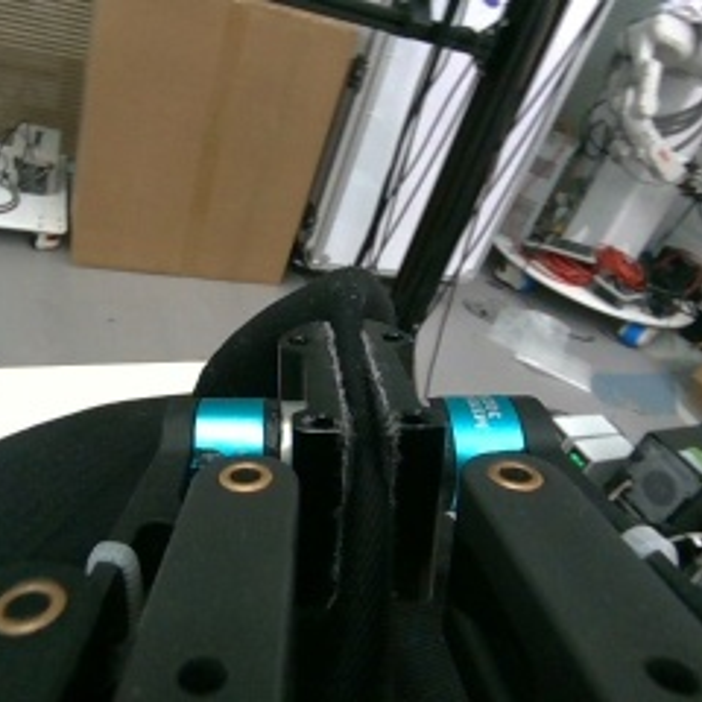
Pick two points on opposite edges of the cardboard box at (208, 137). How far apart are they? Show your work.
Actual span ≈ 72.4 cm
Edges: (83, 124), (318, 149)
Span in pixels = √((318 − 83)² + (149 − 124)²) = 236 px
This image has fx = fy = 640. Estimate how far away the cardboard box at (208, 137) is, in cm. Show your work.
Depth = focal length × actual span ÷ span in pixels = 640 × 72.4 ÷ 236 = 196.3 cm
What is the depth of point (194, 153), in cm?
194.3
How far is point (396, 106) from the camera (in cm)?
198.4
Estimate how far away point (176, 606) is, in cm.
5.2
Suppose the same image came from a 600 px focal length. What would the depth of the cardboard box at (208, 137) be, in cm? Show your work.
Depth = focal length × actual span ÷ span in pixels = 600 × 72.4 ÷ 236 = 184.1 cm
